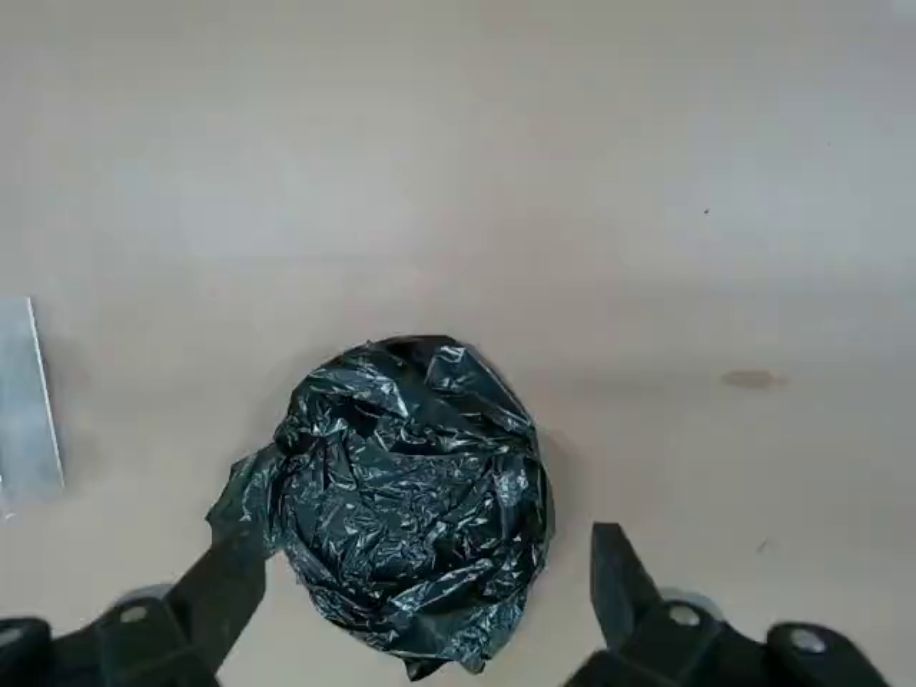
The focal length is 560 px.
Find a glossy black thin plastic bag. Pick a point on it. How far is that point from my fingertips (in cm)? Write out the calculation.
Where the fingertips would meet: at (431, 531), depth ≈ 15.6 cm
Glossy black thin plastic bag: at (398, 485), depth ≈ 63.4 cm
Forward = object depth - fingertip depth = 63.4 - 15.6 = 47.8 cm
Right of the fingertips ≈ -6.2 cm
Down from the fingertips ≈ 10.3 cm
Distance = sqrt(forward^2 + right^2 + down^2) = sqrt(47.8^2 + (-6.2)^2 + 10.3^2) = 49.3 cm
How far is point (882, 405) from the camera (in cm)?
61.7
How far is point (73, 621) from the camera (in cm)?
70.0
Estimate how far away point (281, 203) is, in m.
0.596
